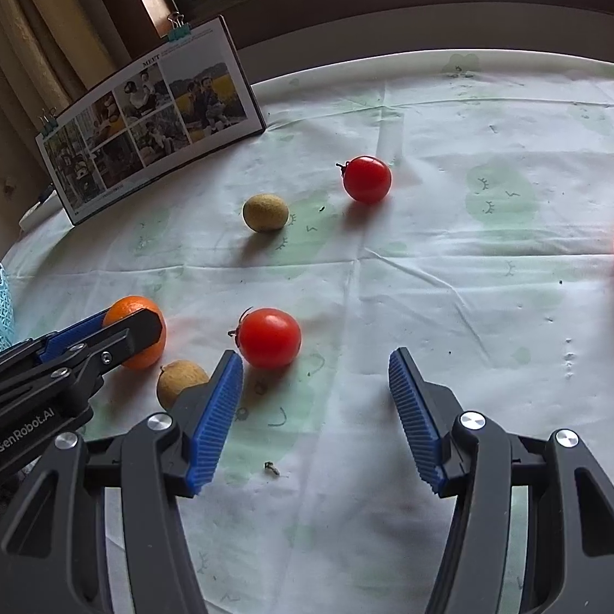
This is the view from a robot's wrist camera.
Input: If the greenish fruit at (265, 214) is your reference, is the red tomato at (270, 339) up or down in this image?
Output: Down.
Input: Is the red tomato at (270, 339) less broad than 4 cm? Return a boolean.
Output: True
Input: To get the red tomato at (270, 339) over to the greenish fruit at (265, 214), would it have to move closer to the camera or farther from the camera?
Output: Farther.
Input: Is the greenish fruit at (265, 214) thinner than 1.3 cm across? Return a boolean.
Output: False
